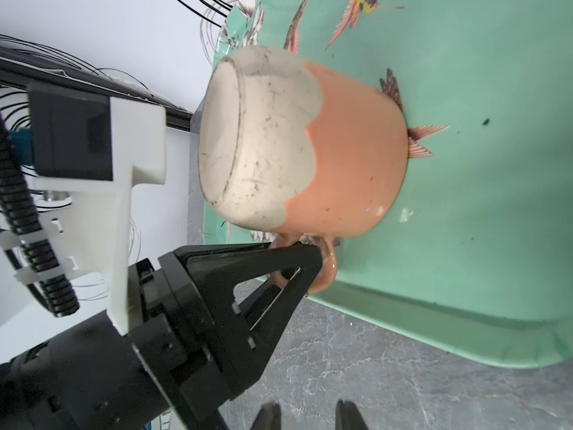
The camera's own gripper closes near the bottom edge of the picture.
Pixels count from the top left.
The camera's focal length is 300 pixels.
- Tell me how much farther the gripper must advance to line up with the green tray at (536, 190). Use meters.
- 0.054 meters
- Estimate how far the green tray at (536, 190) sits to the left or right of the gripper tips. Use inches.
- 3.6 inches to the right
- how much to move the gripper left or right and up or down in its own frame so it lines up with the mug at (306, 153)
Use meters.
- 0.002 meters to the left, 0.063 meters up
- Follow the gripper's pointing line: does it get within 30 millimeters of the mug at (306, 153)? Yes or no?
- No
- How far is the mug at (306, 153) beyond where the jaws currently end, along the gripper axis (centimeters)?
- 7.7 centimeters
